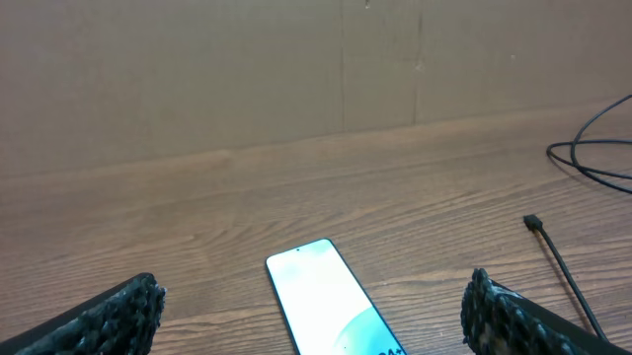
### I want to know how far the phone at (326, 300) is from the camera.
0.285 meters

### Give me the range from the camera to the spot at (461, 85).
0.636 meters

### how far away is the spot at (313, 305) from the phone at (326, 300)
0.012 meters

